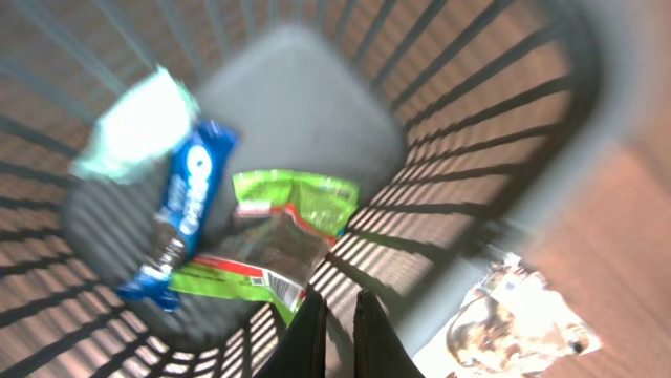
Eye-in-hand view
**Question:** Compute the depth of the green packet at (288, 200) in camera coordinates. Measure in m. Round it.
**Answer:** 0.36 m.

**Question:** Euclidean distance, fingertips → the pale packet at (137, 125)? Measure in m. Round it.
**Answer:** 0.30 m.

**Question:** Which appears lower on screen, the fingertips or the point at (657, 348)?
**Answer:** The point at (657, 348).

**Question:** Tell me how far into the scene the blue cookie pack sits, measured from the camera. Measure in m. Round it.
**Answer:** 0.34 m.

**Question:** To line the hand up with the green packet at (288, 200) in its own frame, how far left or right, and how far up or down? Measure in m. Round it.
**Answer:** Left: 0.05 m; down: 0.09 m.

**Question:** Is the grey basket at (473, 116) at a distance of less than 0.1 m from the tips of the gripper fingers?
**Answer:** No.

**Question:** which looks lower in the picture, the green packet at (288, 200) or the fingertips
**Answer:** The fingertips.

